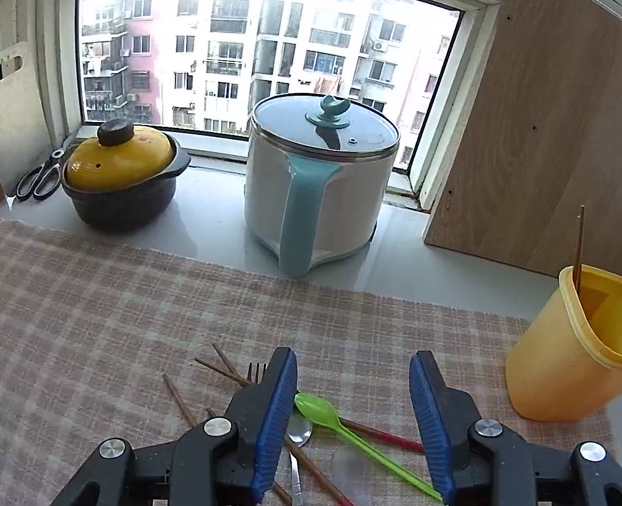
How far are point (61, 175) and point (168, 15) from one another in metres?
0.29

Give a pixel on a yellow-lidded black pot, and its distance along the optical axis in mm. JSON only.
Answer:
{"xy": [122, 180], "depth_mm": 369}

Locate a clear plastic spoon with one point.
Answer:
[365, 501]

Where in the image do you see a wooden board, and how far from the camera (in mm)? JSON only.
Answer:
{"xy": [577, 145], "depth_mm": 366}

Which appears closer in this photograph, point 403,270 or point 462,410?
point 462,410

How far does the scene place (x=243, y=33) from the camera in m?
0.46

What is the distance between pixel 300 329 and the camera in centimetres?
35.5

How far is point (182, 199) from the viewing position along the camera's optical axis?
485mm

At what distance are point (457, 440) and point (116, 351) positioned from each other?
0.33 meters

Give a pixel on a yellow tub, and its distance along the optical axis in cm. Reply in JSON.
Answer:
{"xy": [577, 349], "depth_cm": 22.4}

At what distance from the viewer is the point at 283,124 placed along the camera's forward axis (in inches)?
13.88

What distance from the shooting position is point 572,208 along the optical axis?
0.41 metres

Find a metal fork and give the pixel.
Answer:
[253,374]

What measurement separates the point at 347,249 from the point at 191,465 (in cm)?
36.6

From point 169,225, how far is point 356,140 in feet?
0.85

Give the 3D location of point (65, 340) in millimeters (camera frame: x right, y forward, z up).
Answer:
(-254, 297, -84)

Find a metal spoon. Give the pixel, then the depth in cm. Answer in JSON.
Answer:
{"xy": [298, 484], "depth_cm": 24.1}

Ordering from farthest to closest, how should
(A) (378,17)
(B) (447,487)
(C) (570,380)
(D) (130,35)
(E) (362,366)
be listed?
(D) (130,35) → (A) (378,17) → (E) (362,366) → (C) (570,380) → (B) (447,487)

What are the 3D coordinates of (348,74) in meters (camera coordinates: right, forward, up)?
(0.049, 0.490, 0.267)

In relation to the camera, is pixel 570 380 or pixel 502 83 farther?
pixel 502 83

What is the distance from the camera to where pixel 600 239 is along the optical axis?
0.43 metres

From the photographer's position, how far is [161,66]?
506 mm

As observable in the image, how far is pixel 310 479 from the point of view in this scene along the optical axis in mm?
246
